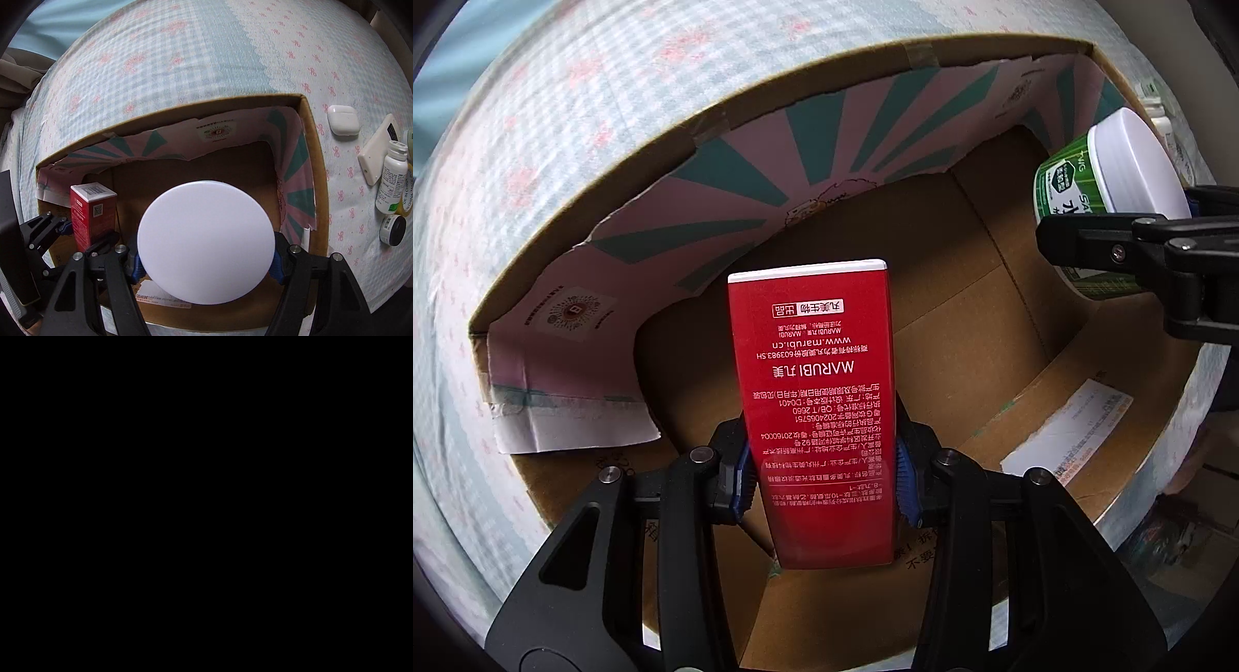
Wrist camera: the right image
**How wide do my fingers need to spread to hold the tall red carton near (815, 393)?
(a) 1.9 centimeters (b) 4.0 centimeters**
(b)

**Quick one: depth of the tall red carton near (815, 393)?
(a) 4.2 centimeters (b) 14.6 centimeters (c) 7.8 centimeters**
(c)

